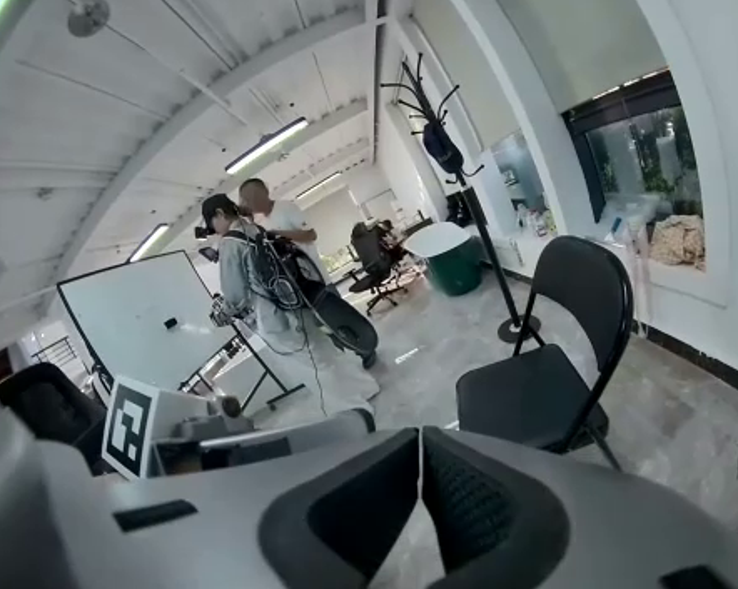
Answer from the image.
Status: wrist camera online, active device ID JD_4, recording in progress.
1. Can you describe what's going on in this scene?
Two people are standing close together beside a whiteboard in a bright room with a sloping white ceiling, and one of them is wearing a cap and carrying gear with cables. Several seats, a coat stand and a big tub are spread around the grey floor. The gripper's dark-padded fingers fill the bottom of the view.
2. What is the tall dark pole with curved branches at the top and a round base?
It is a coat stand with a dark item hanging from it.
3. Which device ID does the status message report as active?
JD_4
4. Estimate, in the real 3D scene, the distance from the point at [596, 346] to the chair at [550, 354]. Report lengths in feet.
1.3 feet
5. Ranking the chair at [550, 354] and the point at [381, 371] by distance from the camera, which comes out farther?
the point at [381, 371]
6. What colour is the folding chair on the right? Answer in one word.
Black
